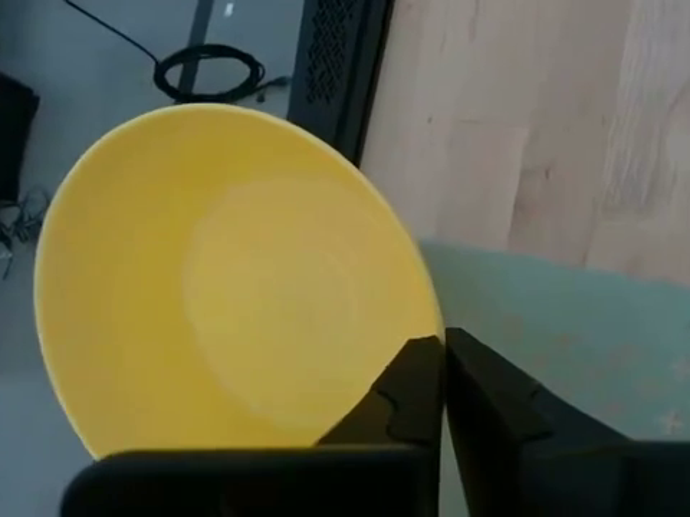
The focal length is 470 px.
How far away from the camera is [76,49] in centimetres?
193.6

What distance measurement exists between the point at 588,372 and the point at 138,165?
0.144 m

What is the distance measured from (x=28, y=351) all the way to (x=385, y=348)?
6.956 ft

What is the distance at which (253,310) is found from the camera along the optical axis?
157 mm

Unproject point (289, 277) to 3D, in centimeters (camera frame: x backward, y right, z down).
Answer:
(-15.1, -1.7, 0.6)

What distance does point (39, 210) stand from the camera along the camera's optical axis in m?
1.917

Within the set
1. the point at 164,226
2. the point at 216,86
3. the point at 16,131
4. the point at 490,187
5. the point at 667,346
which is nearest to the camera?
the point at 667,346

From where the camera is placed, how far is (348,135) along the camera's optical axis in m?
0.335

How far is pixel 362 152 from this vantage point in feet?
1.097

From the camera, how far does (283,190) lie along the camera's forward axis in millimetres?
142

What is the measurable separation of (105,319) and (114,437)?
0.036 metres

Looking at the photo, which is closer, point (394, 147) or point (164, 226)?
point (164, 226)

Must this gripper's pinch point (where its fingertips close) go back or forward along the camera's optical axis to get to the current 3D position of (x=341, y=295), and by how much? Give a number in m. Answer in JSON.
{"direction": "forward", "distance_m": 0.037}

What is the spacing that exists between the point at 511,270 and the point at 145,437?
0.126 m

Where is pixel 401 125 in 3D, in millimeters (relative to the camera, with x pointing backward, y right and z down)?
(-324, 40, -93)

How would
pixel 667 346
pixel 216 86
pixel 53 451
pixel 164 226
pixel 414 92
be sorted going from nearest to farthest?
1. pixel 667 346
2. pixel 164 226
3. pixel 414 92
4. pixel 216 86
5. pixel 53 451

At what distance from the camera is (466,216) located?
0.294m

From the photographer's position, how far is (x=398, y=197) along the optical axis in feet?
1.040

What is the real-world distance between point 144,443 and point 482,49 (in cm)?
29.5

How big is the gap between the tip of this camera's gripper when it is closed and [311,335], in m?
0.054

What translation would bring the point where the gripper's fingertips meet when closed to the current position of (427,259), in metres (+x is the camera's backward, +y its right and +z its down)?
(-0.053, 0.008, -0.020)

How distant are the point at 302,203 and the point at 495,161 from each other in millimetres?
190

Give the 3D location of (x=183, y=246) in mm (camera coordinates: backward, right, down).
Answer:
(-157, -52, -4)

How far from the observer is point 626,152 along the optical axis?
0.256m

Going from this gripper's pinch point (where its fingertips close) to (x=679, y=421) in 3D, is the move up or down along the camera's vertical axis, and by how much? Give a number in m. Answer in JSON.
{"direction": "down", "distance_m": 0.026}

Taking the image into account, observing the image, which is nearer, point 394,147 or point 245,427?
point 245,427

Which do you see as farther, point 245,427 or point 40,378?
point 40,378
